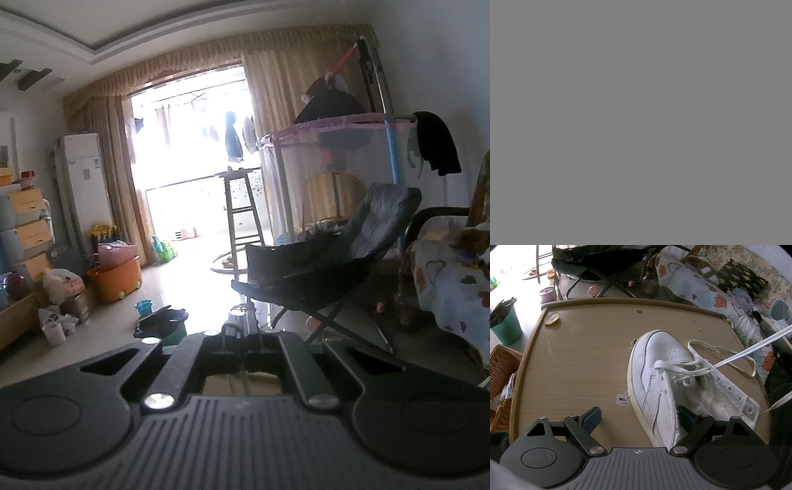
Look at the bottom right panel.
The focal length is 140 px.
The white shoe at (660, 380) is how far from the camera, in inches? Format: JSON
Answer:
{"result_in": 4.9}
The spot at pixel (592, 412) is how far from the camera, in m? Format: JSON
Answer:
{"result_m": 0.118}
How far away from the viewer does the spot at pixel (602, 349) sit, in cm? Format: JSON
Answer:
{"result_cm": 20.6}
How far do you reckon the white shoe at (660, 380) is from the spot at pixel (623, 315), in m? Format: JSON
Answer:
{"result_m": 0.185}
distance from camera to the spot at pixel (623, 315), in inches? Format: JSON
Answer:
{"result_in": 10.0}
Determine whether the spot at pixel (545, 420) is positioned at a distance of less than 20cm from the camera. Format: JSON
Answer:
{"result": true}
